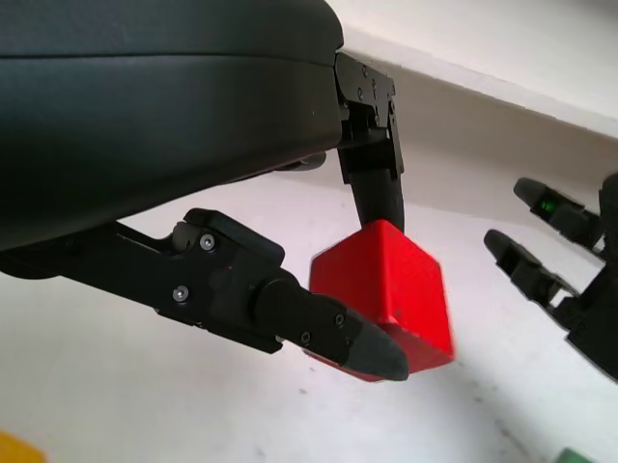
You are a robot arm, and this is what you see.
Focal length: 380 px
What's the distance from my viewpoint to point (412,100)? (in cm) Approximately 46.7 cm.
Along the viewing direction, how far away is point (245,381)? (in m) Roughly 0.227 m.
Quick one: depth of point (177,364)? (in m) 0.227 m or so.
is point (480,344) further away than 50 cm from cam Nope.
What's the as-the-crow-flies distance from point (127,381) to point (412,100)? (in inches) About 16.6 in.
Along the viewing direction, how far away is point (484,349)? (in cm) Estimated at 33.3 cm.
